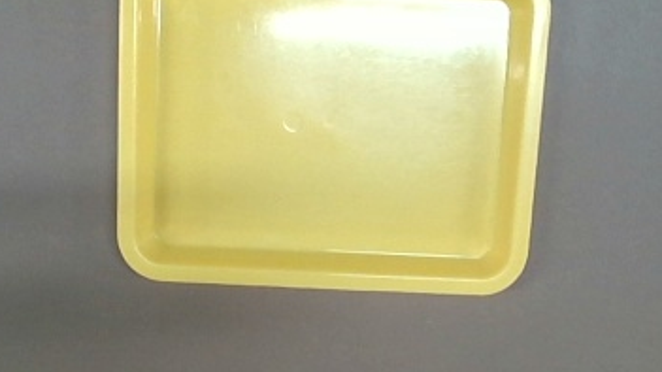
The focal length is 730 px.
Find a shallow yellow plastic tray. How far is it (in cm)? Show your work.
Location: (332, 108)
Edges: (119, 110), (539, 131)
Apparent size = √((539 − 119)² + (131 − 110)²) = 421 px
True size ≈ 33.4 cm
Distance from the camera = focal length × true size ÷ apparent size = 730 × 33.4 ÷ 421 = 57.9 cm
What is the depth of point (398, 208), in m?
0.611
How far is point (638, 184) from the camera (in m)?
0.605
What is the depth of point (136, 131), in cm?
57.6
